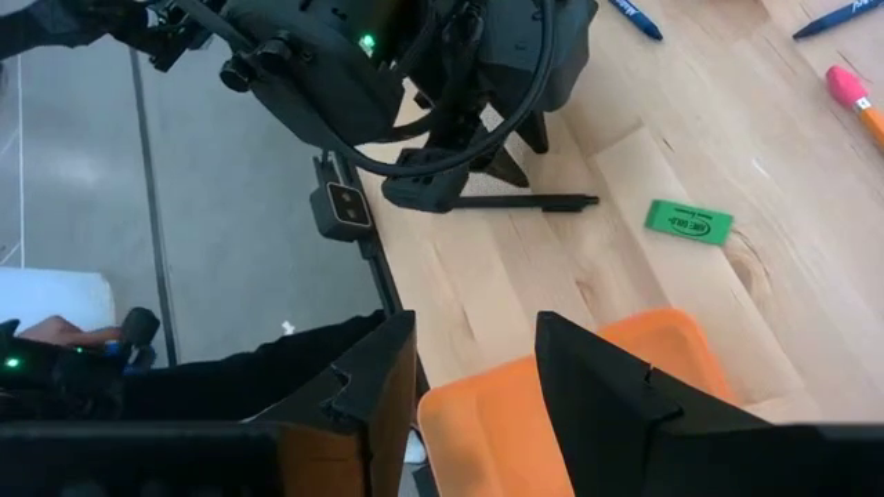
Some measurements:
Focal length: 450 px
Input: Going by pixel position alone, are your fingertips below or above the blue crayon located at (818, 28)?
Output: The fingertips appear below the blue crayon located at (818, 28) in the picture.
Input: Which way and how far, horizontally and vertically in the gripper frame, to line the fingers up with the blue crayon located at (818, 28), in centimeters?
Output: In the gripper's frame, pointing the fingers straight at the blue crayon located at (818, 28) calls for a shift of 21.6 cm right and 8.8 cm up.
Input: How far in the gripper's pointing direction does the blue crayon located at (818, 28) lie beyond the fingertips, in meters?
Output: Counting only the direction the gripper points, the blue crayon located at (818, 28) is ahead of the jaw tips by 0.199 m.
